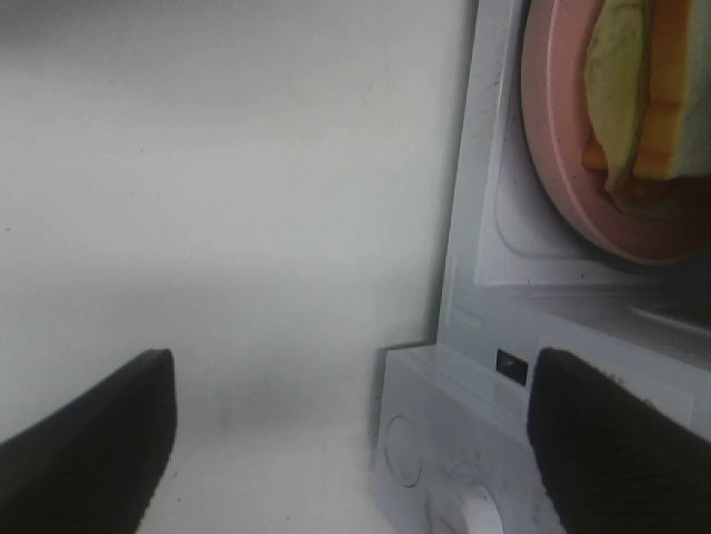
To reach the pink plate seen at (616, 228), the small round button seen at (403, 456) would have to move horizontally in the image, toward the right.
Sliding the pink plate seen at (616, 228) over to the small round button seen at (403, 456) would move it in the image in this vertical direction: down.
